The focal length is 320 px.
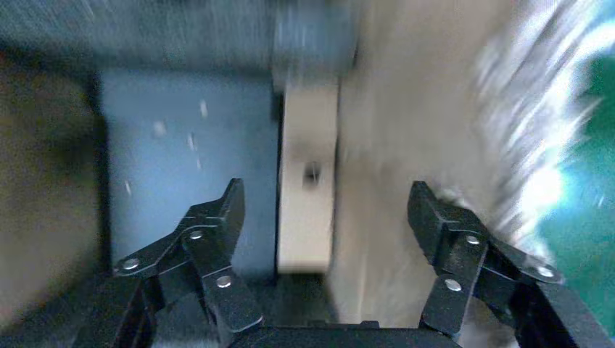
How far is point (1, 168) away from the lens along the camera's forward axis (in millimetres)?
236

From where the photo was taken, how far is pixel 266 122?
0.33 meters

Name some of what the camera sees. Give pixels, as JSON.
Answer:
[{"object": "box", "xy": [308, 182]}]

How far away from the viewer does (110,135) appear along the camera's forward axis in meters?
0.32

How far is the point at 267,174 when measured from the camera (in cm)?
33.6

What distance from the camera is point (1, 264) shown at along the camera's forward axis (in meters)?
0.24

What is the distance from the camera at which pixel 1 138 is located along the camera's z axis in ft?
0.77
